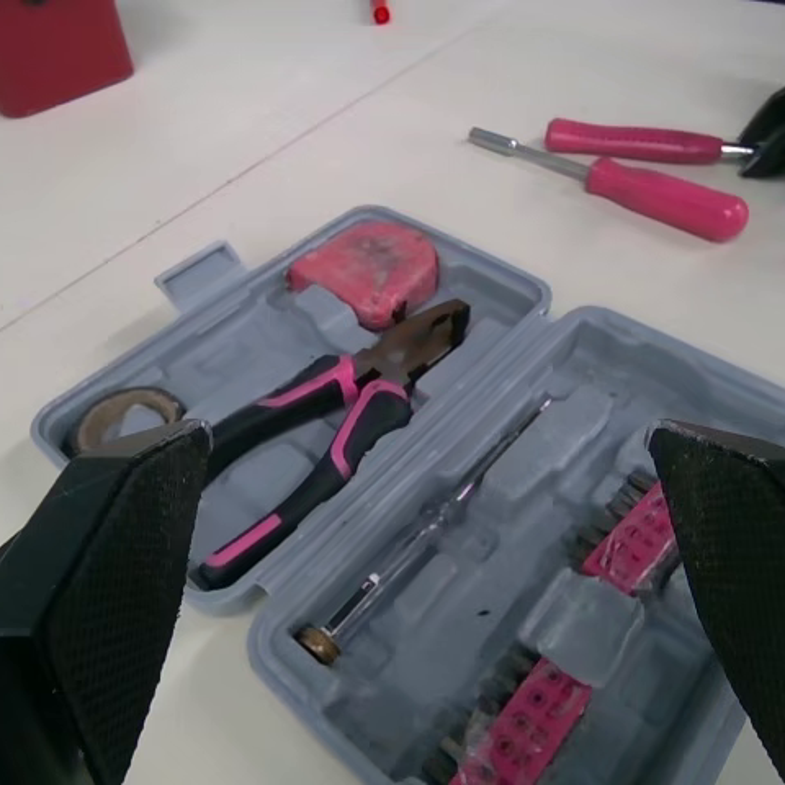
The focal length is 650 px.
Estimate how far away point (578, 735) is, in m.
0.175
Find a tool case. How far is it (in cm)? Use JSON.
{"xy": [497, 584], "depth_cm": 20.6}
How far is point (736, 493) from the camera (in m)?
0.078
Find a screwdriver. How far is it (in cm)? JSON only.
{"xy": [708, 213], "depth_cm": 32.8}
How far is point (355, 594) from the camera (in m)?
0.200
